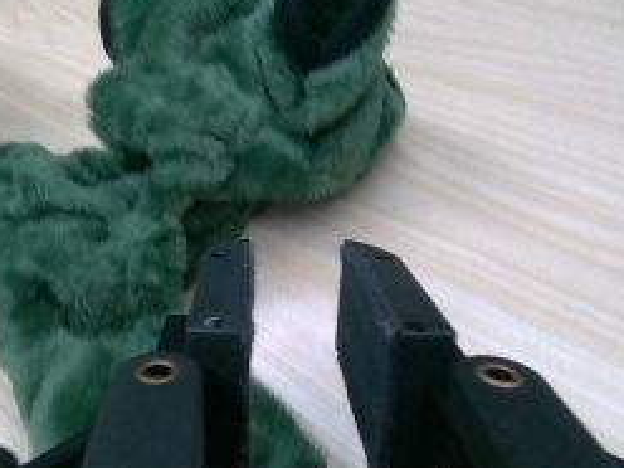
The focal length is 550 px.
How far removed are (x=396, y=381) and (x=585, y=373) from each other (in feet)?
0.436

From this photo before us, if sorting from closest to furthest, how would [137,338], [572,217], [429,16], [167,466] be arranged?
[167,466] → [137,338] → [572,217] → [429,16]

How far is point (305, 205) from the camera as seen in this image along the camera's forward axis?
230 mm

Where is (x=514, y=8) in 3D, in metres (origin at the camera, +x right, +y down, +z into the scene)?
(0.114, -0.129, 0.332)

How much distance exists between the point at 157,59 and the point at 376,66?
3.31 inches

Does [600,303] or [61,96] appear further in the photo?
[61,96]

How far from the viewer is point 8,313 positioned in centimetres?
15.8

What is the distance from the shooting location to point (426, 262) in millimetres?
211

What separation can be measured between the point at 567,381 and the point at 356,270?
4.66 inches

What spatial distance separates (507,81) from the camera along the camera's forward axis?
0.285 m

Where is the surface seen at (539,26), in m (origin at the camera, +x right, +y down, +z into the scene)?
(0.123, -0.114, 0.319)

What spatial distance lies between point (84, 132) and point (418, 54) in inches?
7.10

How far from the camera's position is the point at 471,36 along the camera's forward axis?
0.313 metres

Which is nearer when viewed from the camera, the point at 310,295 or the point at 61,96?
the point at 310,295

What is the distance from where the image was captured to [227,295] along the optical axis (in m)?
0.082

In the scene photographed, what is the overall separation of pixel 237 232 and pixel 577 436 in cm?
17.0

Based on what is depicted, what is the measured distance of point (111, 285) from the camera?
0.163 meters

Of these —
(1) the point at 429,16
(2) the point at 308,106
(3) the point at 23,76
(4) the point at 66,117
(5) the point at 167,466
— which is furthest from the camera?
(1) the point at 429,16

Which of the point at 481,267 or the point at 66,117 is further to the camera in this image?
the point at 66,117

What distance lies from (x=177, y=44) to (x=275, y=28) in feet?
0.143

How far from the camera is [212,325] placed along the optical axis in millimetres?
74

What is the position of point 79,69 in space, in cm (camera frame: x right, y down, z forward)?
(-13.4, -9.5, 30.1)

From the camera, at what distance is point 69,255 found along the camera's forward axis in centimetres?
16.6
